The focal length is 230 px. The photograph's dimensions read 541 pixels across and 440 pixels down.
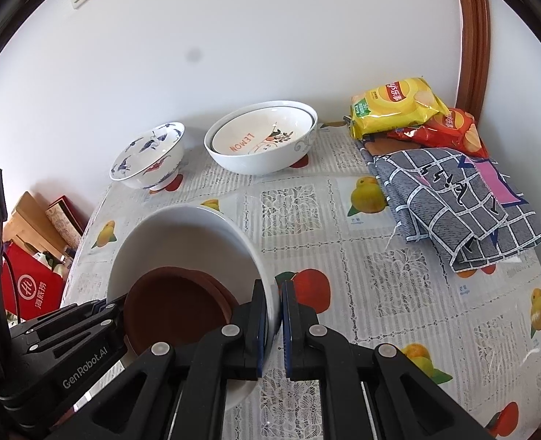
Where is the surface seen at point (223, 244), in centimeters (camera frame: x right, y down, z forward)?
(-3.0, 1.5, 14.1)

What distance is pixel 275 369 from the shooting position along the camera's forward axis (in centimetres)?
19.1

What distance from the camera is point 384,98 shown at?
1.057 ft

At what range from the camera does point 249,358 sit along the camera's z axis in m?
0.066

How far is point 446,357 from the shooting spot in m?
0.149

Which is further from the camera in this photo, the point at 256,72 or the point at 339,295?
the point at 256,72

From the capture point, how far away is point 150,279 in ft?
0.370

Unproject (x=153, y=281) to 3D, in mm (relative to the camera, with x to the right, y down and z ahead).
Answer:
(-67, 35, 113)

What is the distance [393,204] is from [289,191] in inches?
5.95

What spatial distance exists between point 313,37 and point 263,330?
47.9cm

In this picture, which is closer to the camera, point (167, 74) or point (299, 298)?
point (299, 298)

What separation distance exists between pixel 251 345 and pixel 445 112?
16.08 inches

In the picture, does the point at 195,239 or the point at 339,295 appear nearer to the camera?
the point at 195,239

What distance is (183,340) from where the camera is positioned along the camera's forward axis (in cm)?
11.2

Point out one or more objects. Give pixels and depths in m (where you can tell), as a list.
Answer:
- fruit-print tablecloth (378, 291): 0.218 m
- folded grey checked cloth (452, 206)

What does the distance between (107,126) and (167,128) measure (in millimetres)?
195

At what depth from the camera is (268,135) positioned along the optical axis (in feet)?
1.404

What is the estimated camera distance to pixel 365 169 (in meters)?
0.338
